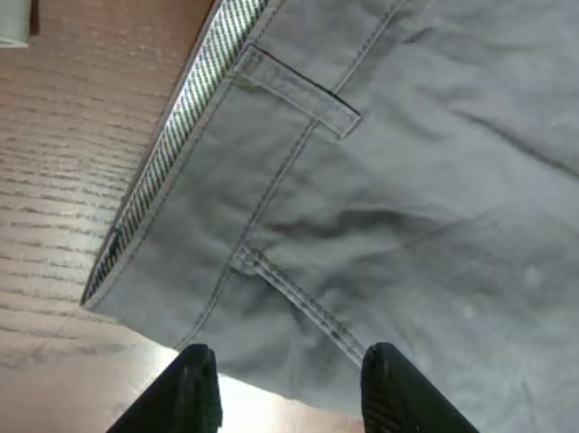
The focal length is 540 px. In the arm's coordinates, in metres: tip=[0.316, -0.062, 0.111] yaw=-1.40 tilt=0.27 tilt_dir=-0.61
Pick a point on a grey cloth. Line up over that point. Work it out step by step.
Grey cloth: pixel (545, 229)
Going straight down, the gripper lands at: (233, 194)
Error right in the picture ≈ 0.136 m
Error up in the picture ≈ -0.022 m
Picture right, in the arm's axes = (cos(yaw), sin(yaw)) = (cos(-1.40), sin(-1.40)) = (0.170, -0.985)
Picture up, in the arm's axes = (-sin(yaw), cos(yaw)) = (0.985, 0.170)
Move = error right × picture right + error up × picture up = 0.136 × (0.170, -0.985) + (-0.022) × (0.985, 0.170) = (0.001, -0.138) m
Goal = tip + move = (0.316, -0.062) + (0.001, -0.138) = (0.317, -0.200) m
Distance to move = √(0.001² + (-0.138)²) = 0.138 m
Lined up to begin with (within 0.02 m)? 0.138 ≥ 0.02, so no
